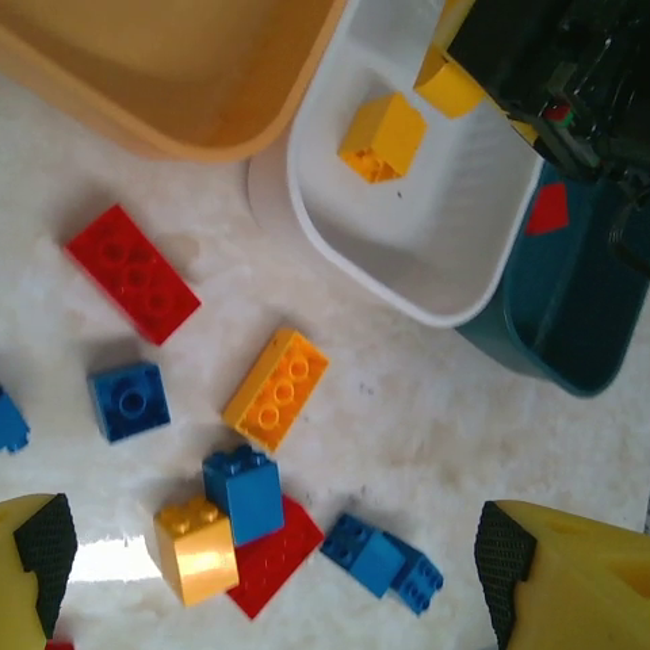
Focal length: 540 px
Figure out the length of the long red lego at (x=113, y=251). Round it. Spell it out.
six centimetres

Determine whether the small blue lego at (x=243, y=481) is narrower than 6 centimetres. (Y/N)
Y

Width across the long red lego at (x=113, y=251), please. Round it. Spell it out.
three centimetres

